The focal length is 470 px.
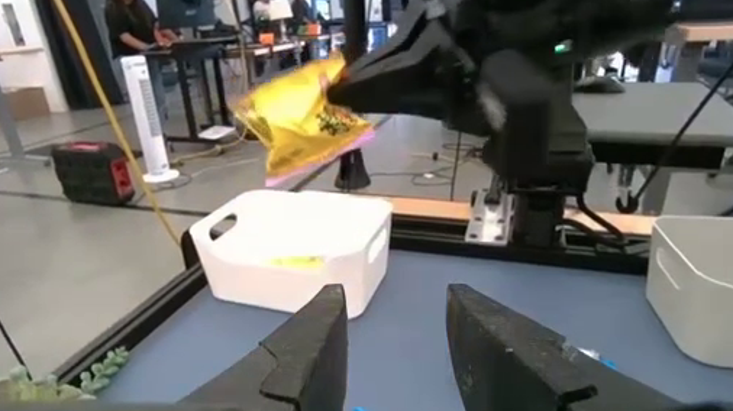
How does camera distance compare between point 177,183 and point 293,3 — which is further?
point 293,3

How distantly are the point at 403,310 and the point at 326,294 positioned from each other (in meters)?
0.39

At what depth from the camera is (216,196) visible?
10.484ft

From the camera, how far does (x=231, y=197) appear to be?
3.16 metres

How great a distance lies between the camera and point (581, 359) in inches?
2.70

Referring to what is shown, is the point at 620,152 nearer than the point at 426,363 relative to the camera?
No

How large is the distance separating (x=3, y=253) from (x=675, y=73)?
3377 millimetres

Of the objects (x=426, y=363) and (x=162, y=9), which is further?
(x=162, y=9)

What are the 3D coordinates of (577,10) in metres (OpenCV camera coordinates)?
(0.116, -0.107, 0.267)

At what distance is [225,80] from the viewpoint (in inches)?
184.09

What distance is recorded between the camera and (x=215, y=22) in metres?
4.16

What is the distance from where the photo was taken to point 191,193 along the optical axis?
328.0 centimetres

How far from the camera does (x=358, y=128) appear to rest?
297 millimetres

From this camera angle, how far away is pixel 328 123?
0.29 metres

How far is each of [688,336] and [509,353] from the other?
1.341ft

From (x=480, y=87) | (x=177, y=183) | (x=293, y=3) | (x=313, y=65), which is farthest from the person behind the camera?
(x=293, y=3)

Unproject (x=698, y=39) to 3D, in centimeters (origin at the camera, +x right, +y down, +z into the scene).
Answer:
(121.7, -60.6, 176.8)

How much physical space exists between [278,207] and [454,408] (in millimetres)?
321

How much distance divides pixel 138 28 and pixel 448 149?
2.69 m

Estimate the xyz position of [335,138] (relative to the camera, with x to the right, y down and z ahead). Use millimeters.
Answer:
(-19, -41, 290)

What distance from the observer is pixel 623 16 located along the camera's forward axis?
27.2 cm

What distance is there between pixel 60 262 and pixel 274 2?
3.42 m

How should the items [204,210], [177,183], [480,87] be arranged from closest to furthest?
[480,87] → [204,210] → [177,183]
